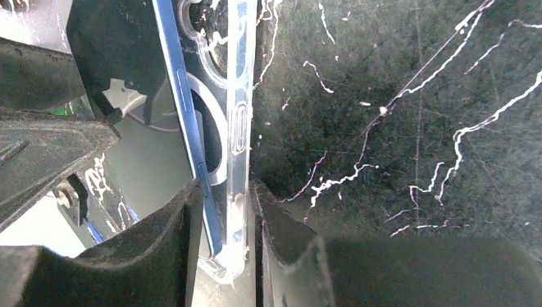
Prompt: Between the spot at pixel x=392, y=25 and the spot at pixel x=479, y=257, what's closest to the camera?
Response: The spot at pixel x=479, y=257, it seems.

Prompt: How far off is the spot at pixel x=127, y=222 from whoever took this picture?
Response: Around 26.9 centimeters.

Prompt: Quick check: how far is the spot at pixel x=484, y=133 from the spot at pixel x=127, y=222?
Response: Estimated: 25.0 centimeters.

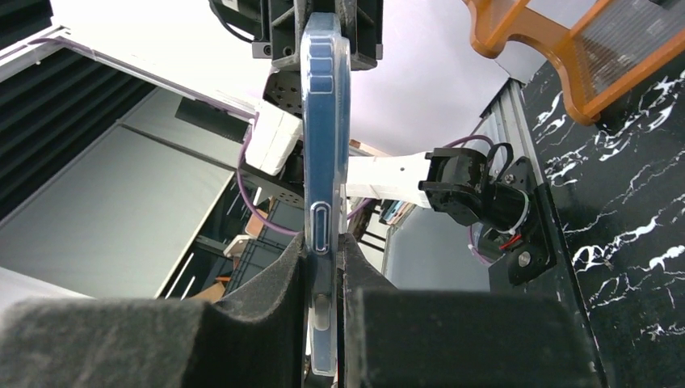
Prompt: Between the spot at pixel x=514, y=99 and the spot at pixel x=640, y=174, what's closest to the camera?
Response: The spot at pixel x=640, y=174, it seems.

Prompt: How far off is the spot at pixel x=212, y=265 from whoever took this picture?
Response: Around 284.3 centimeters.

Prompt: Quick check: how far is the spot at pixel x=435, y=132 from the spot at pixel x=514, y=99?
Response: Estimated: 18.5 centimeters.

